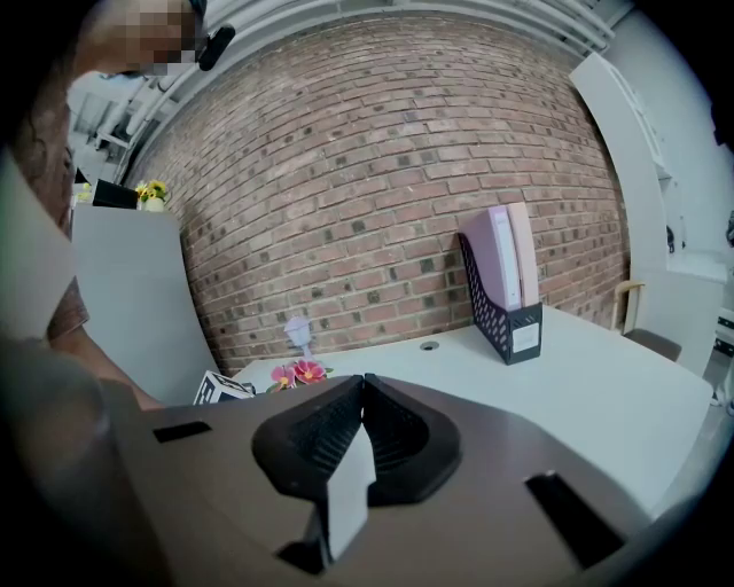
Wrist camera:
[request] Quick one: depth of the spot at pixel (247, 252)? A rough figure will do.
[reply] About 59 centimeters.
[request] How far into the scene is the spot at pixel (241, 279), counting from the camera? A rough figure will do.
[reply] About 61 centimeters.
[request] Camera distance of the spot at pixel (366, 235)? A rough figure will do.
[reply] About 54 centimeters.
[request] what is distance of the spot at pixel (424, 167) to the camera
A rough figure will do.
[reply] About 48 centimeters.
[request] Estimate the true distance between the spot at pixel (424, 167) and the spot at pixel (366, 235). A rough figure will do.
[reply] About 30 centimeters.
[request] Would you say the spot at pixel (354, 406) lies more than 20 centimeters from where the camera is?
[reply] No.
